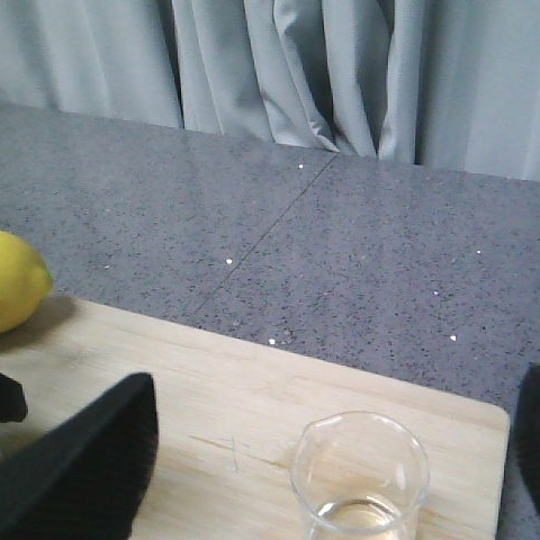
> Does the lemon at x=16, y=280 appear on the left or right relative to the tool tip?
left
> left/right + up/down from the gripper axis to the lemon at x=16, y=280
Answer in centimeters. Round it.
left by 18 centimeters, then down by 5 centimeters
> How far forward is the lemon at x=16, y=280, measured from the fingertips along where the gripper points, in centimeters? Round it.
about 19 centimeters
